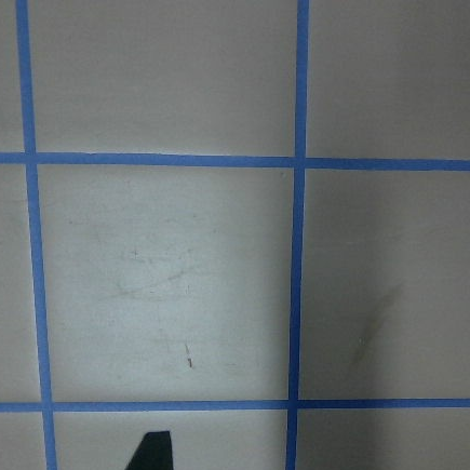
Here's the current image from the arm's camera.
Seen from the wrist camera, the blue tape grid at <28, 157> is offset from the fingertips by 24.3 centimeters to the left.
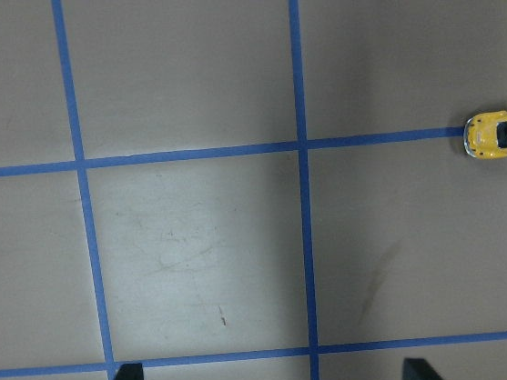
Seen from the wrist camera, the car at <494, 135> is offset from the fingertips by 24.4 centimeters to the right.
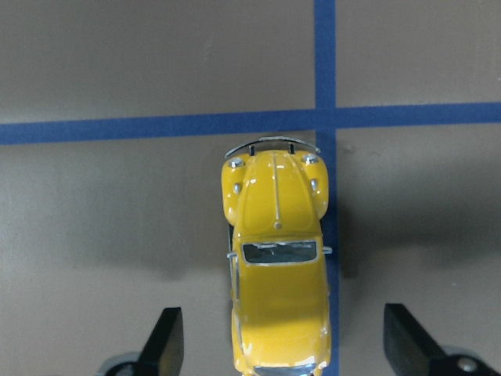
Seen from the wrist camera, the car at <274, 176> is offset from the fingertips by 0.3 centimeters to the left.
